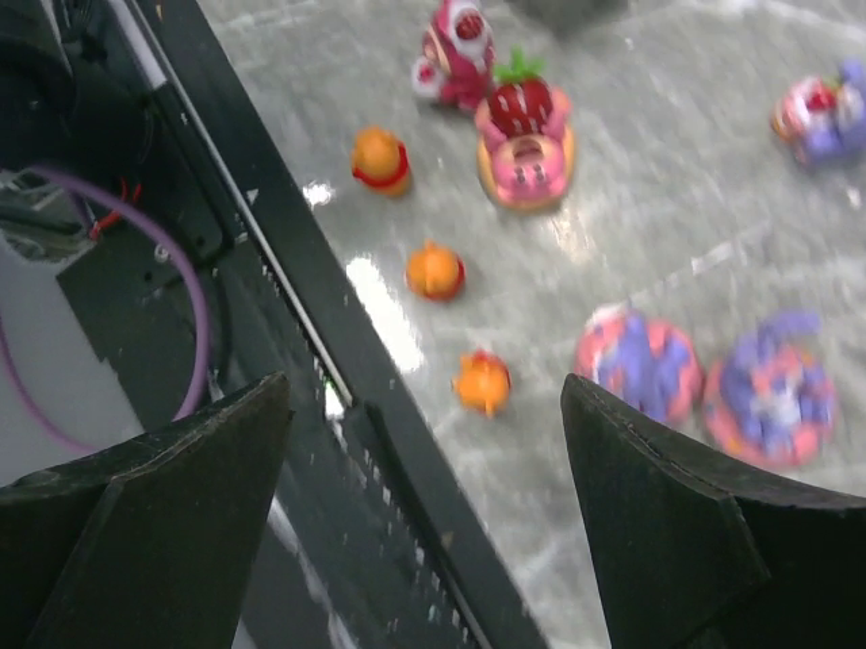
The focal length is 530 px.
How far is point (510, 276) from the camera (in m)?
0.298
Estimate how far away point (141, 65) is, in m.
0.339
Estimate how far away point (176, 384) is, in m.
0.321
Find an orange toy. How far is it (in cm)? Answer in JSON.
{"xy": [380, 161], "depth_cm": 26.7}
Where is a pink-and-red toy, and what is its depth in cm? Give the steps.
Pixel: (452, 70)
Edge pixels: (422, 42), (492, 62)
Apparent span = √((492 − 422)² + (62 − 42)²) = 73 px
Actual span ≈ 3.7 cm
Depth = focal length × actual span / apparent span = 530 × 3.7 / 73 = 26.9 cm
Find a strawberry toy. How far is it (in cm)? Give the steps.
Pixel: (521, 102)
Edge pixels: (511, 60), (527, 134)
Apparent span = √((527 − 511)² + (134 − 60)²) = 76 px
Actual span ≈ 3.5 cm
Depth = focal length × actual span / apparent span = 530 × 3.5 / 76 = 24.4 cm
